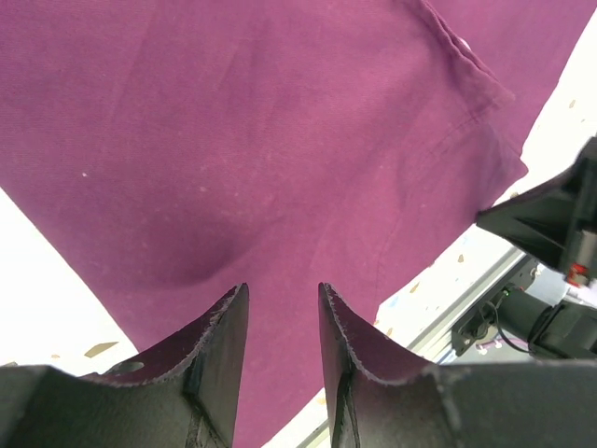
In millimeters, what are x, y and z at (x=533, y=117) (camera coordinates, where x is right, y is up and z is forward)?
(256, 123, 403)

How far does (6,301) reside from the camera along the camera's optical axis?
0.17m

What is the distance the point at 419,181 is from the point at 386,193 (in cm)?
3.5

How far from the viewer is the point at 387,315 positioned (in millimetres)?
388

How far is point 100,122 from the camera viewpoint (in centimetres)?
15.1

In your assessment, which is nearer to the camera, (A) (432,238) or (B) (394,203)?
(B) (394,203)

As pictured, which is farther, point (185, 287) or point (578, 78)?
point (578, 78)

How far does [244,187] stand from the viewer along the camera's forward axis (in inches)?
6.72

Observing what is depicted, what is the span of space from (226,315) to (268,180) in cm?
8.5

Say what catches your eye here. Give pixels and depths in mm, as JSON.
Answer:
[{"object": "surgical pack", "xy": [280, 140], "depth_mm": 177}]

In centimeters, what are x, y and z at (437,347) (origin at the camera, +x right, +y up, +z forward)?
(18.0, -16.4, 49.1)

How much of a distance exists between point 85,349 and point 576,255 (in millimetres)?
315

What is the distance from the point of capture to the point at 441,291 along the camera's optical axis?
44.2 centimetres

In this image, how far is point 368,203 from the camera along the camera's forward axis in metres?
0.24

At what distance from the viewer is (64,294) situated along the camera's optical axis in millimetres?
188

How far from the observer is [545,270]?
62.5cm

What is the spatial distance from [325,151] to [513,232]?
19.6 cm

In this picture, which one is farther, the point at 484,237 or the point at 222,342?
the point at 484,237
